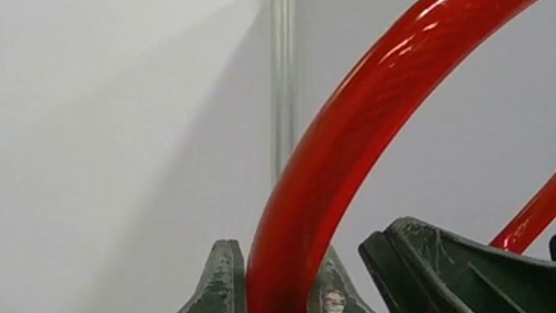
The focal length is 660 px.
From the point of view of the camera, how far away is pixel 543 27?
2.506 feet

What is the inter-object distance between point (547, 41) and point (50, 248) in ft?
2.002

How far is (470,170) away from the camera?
0.801 metres

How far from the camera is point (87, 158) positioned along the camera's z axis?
75.3cm

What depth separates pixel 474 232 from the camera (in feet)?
2.579

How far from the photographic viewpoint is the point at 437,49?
110 millimetres

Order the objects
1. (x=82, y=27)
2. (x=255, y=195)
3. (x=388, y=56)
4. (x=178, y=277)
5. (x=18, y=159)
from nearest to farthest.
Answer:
(x=388, y=56) → (x=18, y=159) → (x=82, y=27) → (x=178, y=277) → (x=255, y=195)

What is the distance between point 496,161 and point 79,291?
1.670 feet

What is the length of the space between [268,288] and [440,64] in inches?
1.90

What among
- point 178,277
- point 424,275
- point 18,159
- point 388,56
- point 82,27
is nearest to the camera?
point 388,56

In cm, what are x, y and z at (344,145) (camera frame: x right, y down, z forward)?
(1.1, -0.2, 11.2)

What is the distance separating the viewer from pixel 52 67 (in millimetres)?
727

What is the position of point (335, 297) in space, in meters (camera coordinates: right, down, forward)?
(0.009, 0.023, 0.106)

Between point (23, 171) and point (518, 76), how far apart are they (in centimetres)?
57.3

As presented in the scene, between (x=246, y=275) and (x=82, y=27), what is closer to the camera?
(x=246, y=275)

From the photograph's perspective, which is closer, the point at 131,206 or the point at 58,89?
the point at 58,89

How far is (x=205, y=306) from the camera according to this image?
0.336 ft

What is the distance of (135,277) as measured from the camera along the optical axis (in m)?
0.793

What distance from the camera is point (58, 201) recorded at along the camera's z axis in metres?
0.724

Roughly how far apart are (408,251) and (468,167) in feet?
1.941

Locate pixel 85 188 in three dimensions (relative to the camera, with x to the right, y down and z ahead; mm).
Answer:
(-218, 36, 748)

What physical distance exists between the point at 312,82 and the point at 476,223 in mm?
330

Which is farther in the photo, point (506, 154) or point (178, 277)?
point (178, 277)
